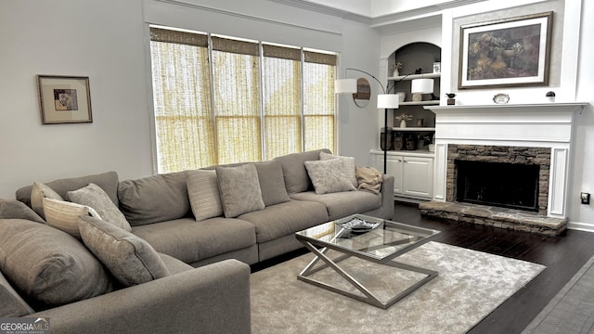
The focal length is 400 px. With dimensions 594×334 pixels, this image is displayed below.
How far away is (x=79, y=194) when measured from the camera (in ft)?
9.43

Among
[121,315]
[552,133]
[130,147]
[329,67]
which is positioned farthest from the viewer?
[329,67]

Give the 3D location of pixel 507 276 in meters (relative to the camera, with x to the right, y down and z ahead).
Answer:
(1.78, 0.92, 3.41)

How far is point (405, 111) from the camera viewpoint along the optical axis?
6.86 metres

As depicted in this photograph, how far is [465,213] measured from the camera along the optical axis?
5.12 m

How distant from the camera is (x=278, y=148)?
5.35 meters

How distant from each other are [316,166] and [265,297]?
6.91 feet

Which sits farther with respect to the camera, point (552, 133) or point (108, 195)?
point (552, 133)

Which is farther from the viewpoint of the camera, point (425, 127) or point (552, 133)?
point (425, 127)

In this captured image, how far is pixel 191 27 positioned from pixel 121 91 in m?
1.04

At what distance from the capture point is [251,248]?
3.57 metres

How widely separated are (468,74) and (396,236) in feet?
10.3

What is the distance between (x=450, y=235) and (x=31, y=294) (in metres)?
4.14

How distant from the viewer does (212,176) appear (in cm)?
384

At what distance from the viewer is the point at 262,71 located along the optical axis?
503 centimetres

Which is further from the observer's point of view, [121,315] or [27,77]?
[27,77]

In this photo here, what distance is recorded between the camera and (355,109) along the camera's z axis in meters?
6.33

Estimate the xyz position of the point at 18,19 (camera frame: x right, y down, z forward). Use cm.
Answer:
(-221, -118, 320)

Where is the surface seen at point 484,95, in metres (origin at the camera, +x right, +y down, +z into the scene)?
(2.48, -0.95, 5.32)

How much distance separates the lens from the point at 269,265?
373 cm

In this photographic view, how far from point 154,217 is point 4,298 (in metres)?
2.17

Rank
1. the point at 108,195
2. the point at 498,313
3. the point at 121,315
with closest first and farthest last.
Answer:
1. the point at 121,315
2. the point at 498,313
3. the point at 108,195

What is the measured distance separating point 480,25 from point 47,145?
16.9ft
